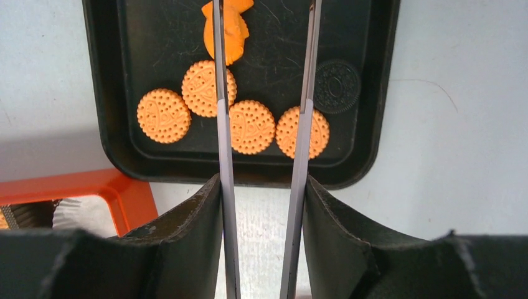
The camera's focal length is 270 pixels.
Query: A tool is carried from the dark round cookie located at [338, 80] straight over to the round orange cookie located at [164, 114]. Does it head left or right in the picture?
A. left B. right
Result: A. left
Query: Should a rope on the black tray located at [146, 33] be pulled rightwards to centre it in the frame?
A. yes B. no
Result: A. yes
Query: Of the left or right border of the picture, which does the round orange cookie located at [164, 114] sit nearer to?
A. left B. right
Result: A. left
